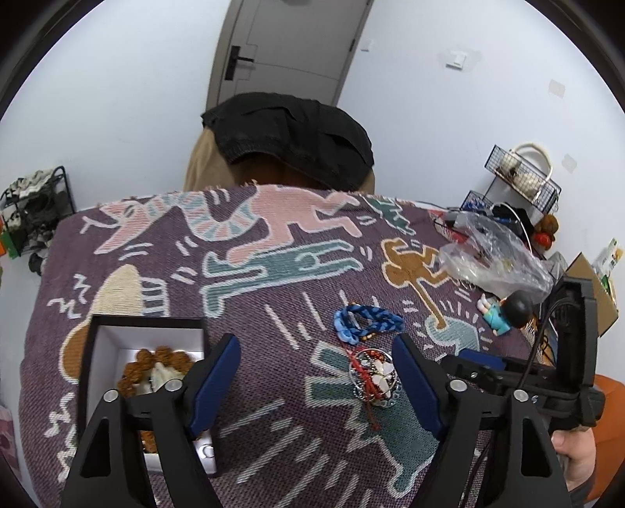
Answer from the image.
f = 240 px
Q1. How far does the surface at 497,306 lie from the point of view of this shot?
A1. 33.7 centimeters

Q2. How far does the surface at 213,411 sit from the surface at 403,266?
A2. 36.0 centimeters

Q3. Camera-to-surface at 335,206 range?
A3. 43.4 centimeters

